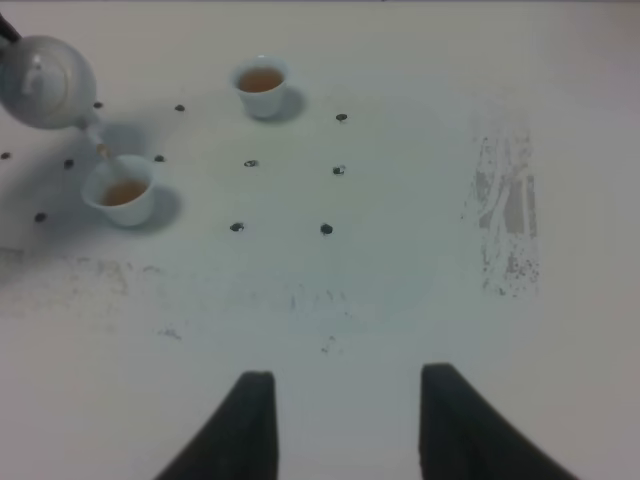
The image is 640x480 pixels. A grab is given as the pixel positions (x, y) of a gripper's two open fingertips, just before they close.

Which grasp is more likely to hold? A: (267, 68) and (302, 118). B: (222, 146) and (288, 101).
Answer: A

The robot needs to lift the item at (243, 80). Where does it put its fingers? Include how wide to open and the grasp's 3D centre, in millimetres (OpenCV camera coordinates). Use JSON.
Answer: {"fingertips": [[223, 117], [297, 78]], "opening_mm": 83, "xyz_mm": [-54, -136, 562]}

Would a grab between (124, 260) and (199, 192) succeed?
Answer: No

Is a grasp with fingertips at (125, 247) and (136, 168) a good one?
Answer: Yes

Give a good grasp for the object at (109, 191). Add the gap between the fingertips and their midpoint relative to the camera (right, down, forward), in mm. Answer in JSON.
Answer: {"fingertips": [[82, 225], [175, 186]], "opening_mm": 78, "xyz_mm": [-153, -31, 488]}

